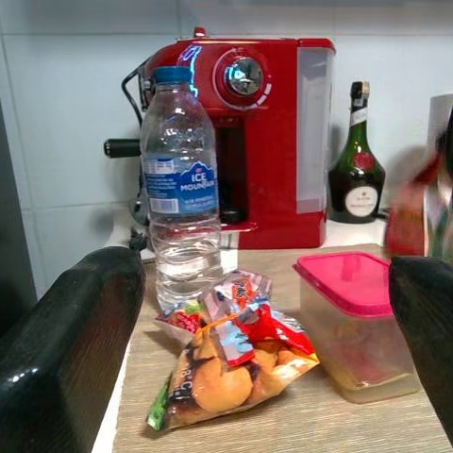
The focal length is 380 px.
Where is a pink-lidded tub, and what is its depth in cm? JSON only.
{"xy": [348, 320], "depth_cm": 22.1}
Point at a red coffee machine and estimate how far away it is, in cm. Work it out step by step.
Position in the image: (262, 90)
Opposite edges: (226, 244), (236, 39)
Size in pixels = sqrt((236 - 226)^2 + (244 - 39)^2) = 205 px
Real size: about 25.7 cm
Depth = focal length * real size / size in pixels = 380 * 25.7 / 205 = 47.6 cm
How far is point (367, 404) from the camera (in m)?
0.23
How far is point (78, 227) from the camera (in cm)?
68.7
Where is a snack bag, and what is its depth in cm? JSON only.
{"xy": [206, 389], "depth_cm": 21.0}
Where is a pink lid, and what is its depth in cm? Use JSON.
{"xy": [352, 278], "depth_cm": 25.1}
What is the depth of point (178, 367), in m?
0.23
